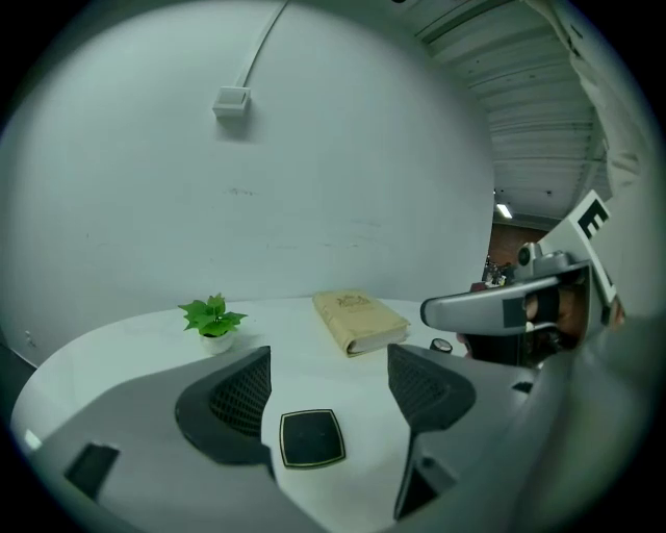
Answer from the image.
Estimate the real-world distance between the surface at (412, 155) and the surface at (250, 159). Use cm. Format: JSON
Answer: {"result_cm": 66.4}
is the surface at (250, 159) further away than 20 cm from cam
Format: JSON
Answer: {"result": true}
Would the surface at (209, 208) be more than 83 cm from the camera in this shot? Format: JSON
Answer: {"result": false}
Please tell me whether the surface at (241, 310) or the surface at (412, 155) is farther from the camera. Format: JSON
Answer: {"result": "surface at (412, 155)"}
